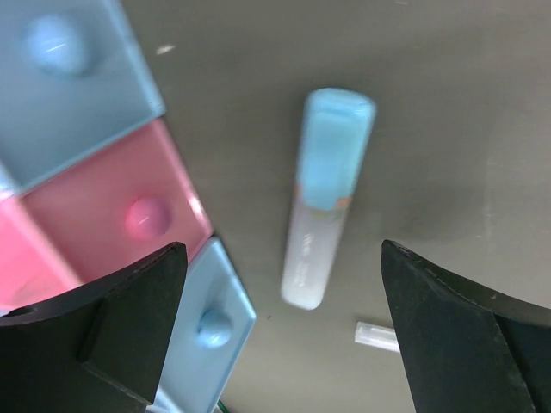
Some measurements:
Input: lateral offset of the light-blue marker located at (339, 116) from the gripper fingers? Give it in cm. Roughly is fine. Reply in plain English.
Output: To line the gripper up with the light-blue marker, it needs to move 2 centimetres right.
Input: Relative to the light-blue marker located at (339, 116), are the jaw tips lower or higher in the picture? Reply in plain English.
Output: The jaw tips are lower in the picture.
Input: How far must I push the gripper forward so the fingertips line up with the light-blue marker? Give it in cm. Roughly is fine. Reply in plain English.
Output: The approach-axis offset between the TCP and the light-blue marker is 2 centimetres.
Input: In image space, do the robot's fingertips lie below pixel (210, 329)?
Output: No.
